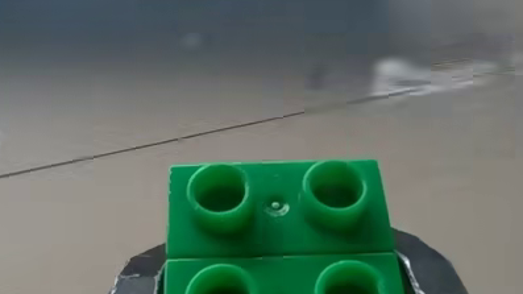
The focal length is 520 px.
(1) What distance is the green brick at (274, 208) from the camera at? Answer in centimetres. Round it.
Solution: 8 centimetres
